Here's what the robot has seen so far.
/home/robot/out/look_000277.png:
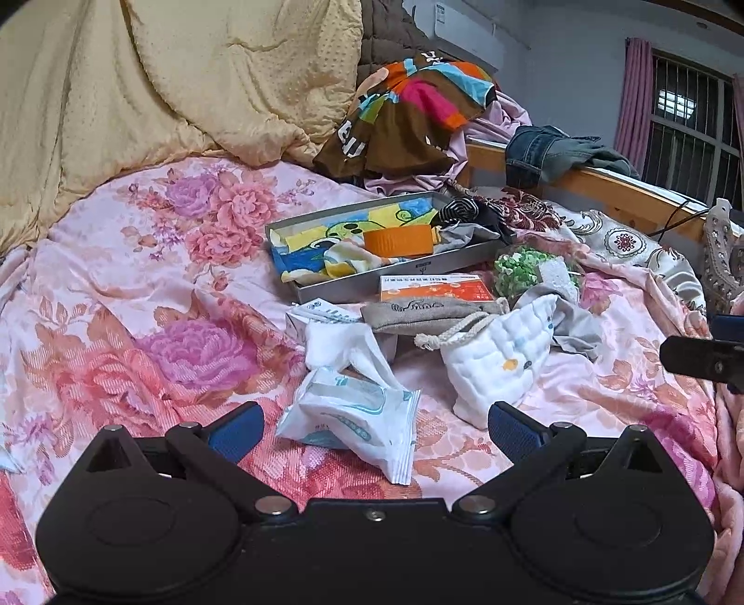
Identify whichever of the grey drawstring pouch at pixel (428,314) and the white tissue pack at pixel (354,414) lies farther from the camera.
the grey drawstring pouch

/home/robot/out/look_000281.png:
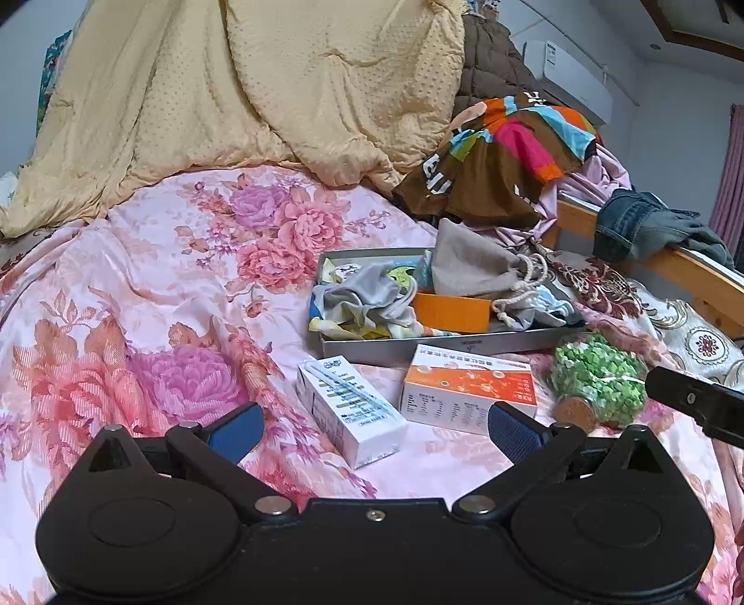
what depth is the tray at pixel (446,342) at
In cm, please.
approximately 38.2 cm

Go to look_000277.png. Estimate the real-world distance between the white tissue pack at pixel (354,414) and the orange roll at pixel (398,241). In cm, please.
approximately 29.7 cm

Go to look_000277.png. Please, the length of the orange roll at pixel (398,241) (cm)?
approximately 9.4 cm

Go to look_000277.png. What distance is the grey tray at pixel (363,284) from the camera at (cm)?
approximately 43.1 cm

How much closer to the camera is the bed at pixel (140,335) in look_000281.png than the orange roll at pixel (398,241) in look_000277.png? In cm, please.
12.9 cm

